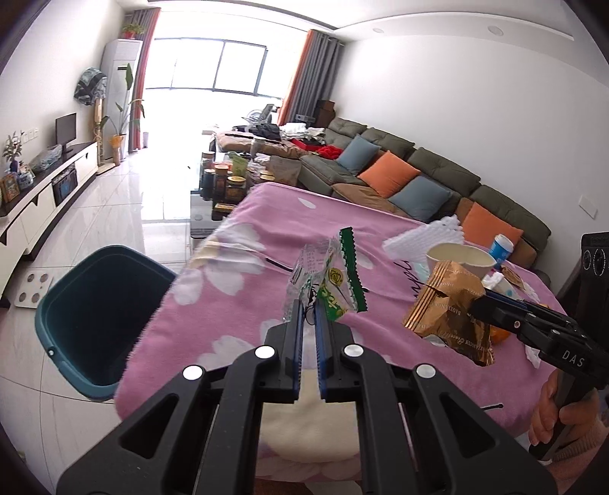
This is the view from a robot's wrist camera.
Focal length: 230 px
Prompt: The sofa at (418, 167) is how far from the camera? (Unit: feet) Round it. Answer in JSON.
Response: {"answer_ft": 6}

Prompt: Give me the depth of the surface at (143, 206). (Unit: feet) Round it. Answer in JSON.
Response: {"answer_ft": 5}

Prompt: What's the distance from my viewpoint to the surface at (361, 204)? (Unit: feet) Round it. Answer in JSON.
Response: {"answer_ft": 5}

